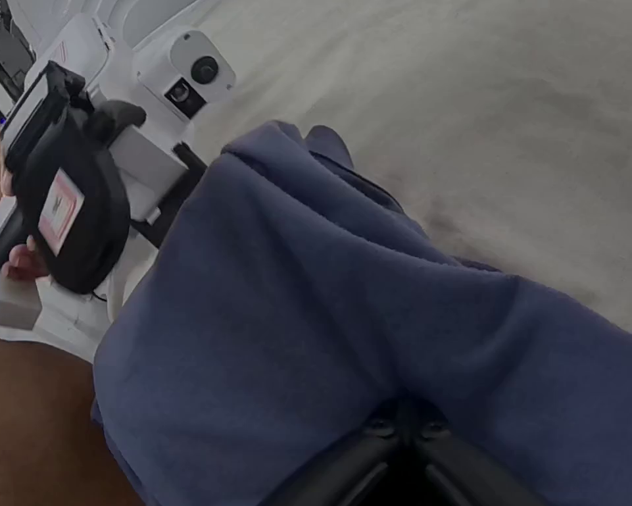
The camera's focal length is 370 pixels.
In this image, which is closer: the surface at [564, 260] or the surface at [567, 34]?
=> the surface at [564, 260]
What's the range from the camera to the surface at [191, 389]? (in m) No need to be exact.
=> 0.13 metres
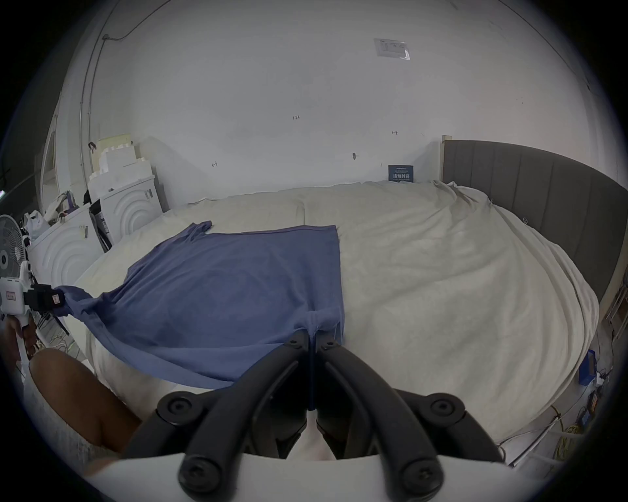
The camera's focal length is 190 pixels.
In this image, which is closer: the surface at [184, 123] or the surface at [222, 237]?
=> the surface at [222, 237]
What's the range from the camera to the surface at [227, 345]? (in m) No need to be exact.
=> 0.21 metres
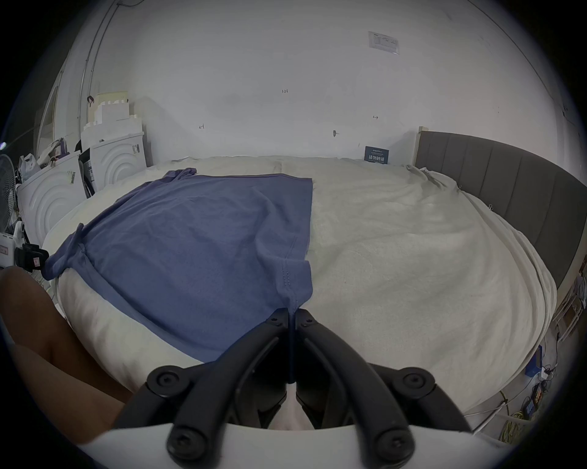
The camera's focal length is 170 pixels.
In this image, which is closer: the surface at [162, 165] or the surface at [153, 163]?
=> the surface at [162, 165]
What's the range from the camera to the surface at [210, 207]? (in m) No need to be exact.
=> 0.31 metres
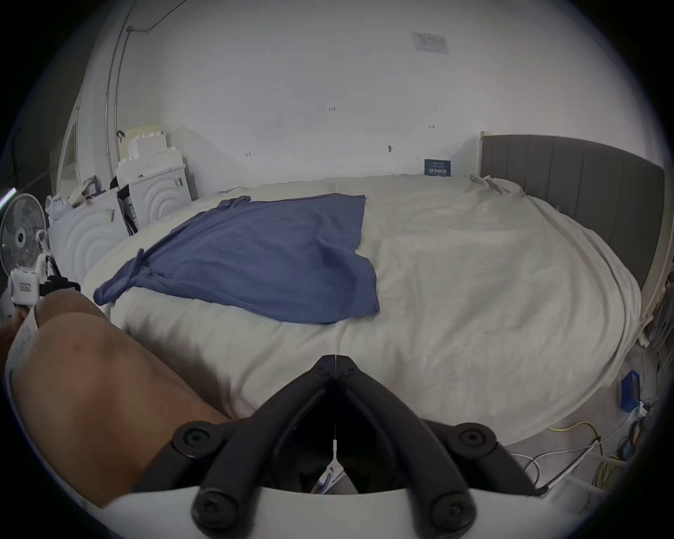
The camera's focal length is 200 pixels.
In this image, which is closer: the surface at [495, 166] or the surface at [408, 107]?
=> the surface at [495, 166]
What's the range from the camera to the surface at [237, 411]? (in m) No need to be exact.
=> 0.12 metres
